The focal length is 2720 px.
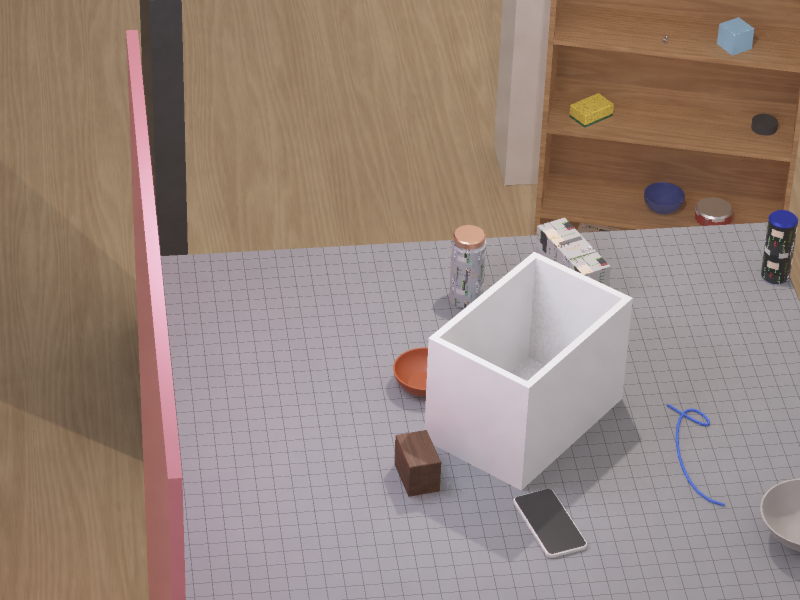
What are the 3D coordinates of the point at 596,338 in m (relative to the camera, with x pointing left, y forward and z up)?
(-0.323, 4.465, -0.063)

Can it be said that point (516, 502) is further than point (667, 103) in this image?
No

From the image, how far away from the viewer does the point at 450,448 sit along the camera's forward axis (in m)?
4.524

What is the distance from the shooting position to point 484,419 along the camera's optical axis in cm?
443.3

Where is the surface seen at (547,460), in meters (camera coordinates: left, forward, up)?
(-0.245, 4.502, -0.266)

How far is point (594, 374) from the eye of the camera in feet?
14.821

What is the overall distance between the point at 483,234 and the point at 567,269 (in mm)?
241

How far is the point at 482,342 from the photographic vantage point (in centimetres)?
456.0

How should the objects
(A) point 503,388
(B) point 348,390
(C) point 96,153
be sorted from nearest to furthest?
(A) point 503,388 < (B) point 348,390 < (C) point 96,153

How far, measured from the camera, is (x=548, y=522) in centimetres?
439.3

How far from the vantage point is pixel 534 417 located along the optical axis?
439.0 cm

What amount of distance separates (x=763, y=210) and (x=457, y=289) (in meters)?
1.659

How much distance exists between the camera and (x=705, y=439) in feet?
15.018

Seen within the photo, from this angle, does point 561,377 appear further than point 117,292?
No

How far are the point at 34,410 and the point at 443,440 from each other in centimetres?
174.9

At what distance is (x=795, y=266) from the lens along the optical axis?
257.03 inches

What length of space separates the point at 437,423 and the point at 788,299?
76.6cm
